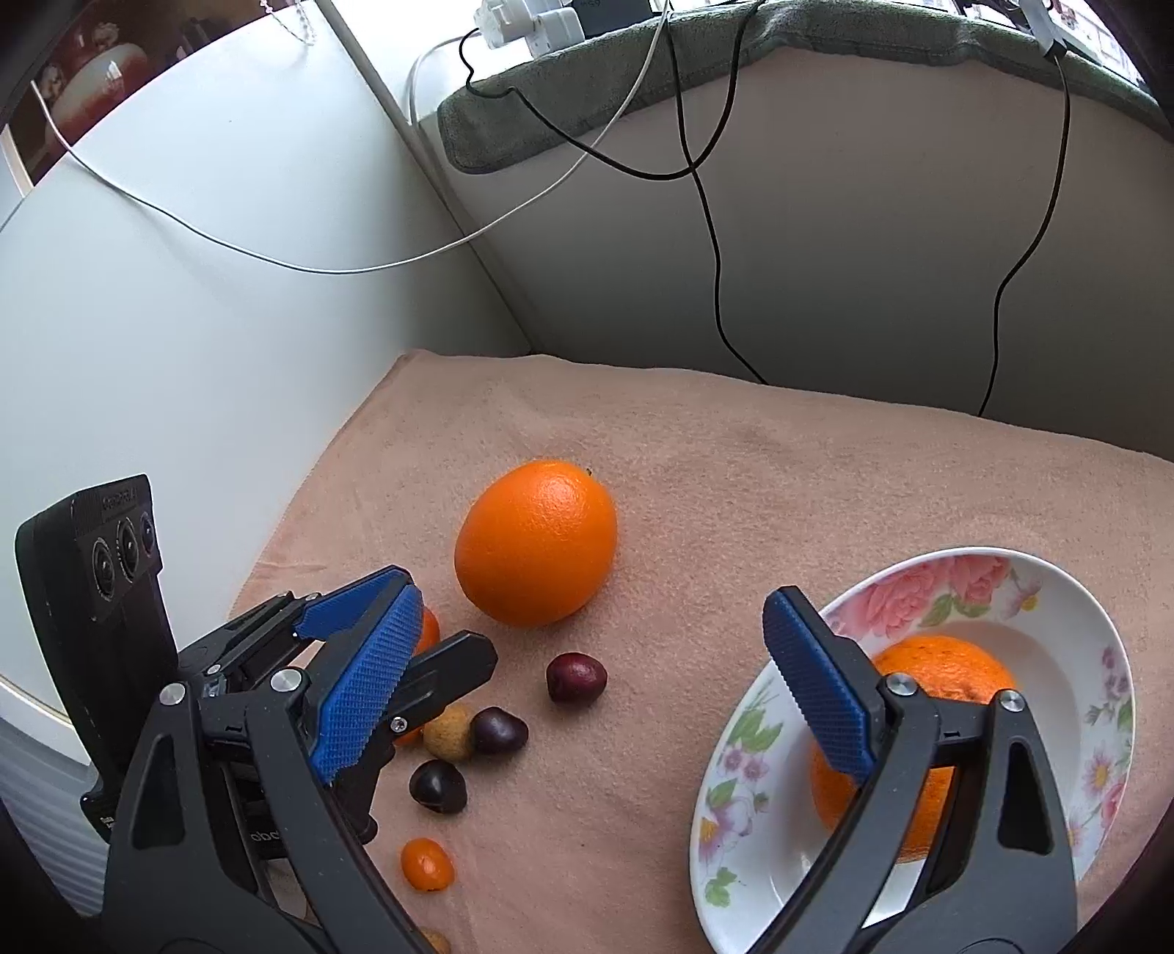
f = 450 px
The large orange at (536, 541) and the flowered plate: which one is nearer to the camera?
The flowered plate.
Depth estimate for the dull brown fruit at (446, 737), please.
16.5 centimetres.
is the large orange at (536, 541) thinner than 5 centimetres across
No.
